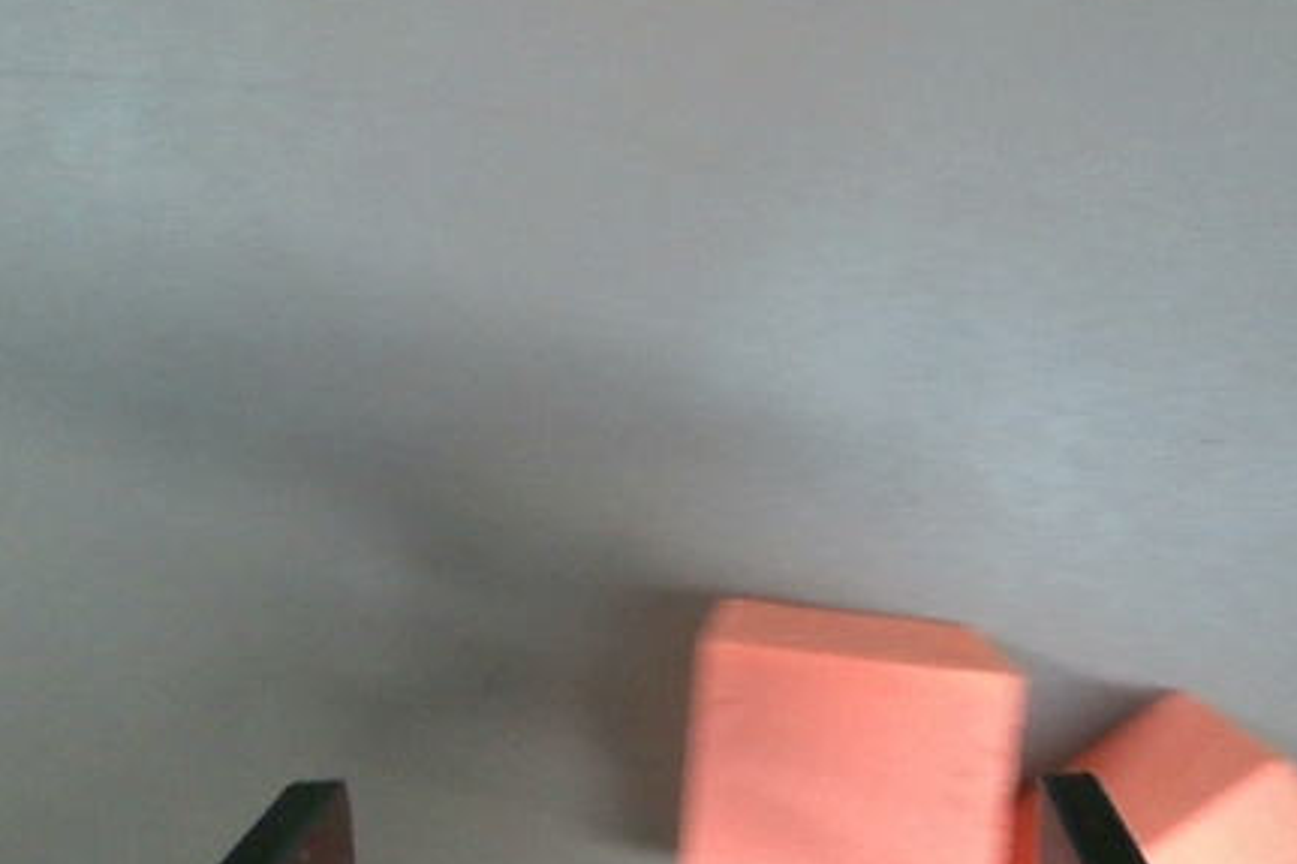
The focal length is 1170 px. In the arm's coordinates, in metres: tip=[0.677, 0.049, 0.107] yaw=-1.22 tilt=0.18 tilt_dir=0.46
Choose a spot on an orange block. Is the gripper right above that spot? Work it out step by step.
Orange block: at (844, 793)
Going straight down, the gripper lands at: (722, 702)
Offset right in the picture ~ 0.024 m
Offset up in the picture ~ -0.017 m
Picture right, in the arm's axes = (cos(yaw), sin(yaw)) = (cos(-1.22), sin(-1.22)) = (0.344, -0.939)
Picture up, in the arm's axes = (-sin(yaw), cos(yaw)) = (0.939, 0.344)
Move = offset right * picture right + offset up * picture up = 0.024 * (0.344, -0.939) + (-0.017) * (0.939, 0.344) = (-0.008, -0.028) m
Target = tip + move = (0.677, 0.049) + (-0.008, -0.028) = (0.669, 0.021) m
Distance to move = sqrt((-0.008)**2 + (-0.028)**2) = 0.029 m
Lined up (within 0.02 m)? 0.029 >= 0.02, so no
